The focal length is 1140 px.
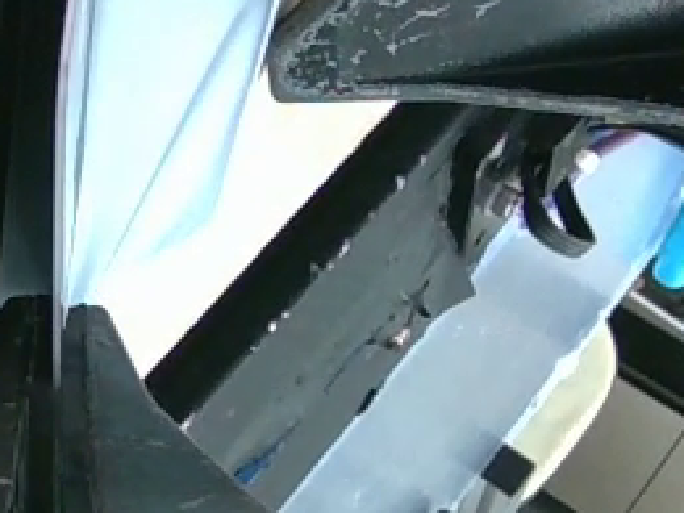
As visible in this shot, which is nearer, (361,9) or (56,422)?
(56,422)

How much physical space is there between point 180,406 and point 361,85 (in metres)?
0.12

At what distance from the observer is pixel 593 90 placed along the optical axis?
19.4cm

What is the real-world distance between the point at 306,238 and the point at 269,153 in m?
0.07

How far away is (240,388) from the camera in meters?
0.30

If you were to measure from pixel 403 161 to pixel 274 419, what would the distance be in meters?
0.08

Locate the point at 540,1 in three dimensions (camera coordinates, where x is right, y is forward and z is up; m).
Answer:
(0.029, 0.187, 0.040)

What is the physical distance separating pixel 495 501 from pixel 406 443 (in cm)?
30.9

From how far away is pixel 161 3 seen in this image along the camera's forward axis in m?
0.16

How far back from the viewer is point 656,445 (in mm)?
4376

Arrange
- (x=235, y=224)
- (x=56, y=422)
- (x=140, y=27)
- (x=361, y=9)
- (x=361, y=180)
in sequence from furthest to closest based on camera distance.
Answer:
(x=361, y=180), (x=235, y=224), (x=361, y=9), (x=140, y=27), (x=56, y=422)

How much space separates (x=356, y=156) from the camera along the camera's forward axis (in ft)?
1.01

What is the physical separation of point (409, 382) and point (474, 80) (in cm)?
27.6

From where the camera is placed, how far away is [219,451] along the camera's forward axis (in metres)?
0.31

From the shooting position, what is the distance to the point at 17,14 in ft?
0.44

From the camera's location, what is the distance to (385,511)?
589mm

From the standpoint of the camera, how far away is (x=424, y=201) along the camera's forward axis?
0.34 meters

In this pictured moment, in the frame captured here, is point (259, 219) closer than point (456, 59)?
No

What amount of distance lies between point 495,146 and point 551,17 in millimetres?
161

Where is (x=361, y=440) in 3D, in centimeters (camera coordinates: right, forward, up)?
(0.5, 45.2, -6.9)

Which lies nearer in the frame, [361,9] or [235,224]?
[361,9]

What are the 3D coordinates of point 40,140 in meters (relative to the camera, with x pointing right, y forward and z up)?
(-0.039, 0.142, 0.015)

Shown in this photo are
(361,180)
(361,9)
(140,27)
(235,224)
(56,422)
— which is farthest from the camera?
(361,180)
